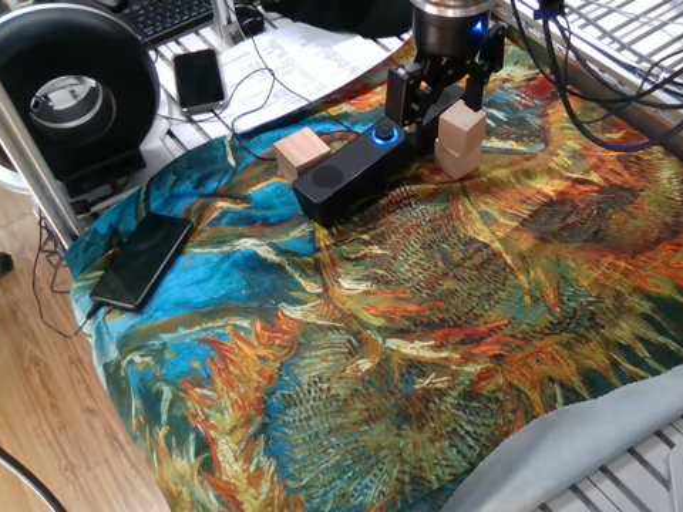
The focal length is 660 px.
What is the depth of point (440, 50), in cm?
62.8
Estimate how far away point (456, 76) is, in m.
0.686
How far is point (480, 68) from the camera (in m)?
0.697
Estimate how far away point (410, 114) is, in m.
0.681
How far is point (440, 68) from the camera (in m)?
0.660
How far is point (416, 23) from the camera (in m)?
0.626
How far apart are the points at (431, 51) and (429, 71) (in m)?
0.024
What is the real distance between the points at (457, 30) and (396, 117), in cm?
10.9
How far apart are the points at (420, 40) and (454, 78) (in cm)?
6.9
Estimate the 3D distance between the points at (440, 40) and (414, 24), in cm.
3.2
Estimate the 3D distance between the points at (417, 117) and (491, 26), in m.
0.124
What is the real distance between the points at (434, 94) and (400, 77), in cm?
4.9
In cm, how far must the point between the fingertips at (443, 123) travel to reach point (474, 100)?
4.5
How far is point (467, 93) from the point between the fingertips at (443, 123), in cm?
4.7
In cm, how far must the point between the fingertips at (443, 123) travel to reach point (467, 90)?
4.8
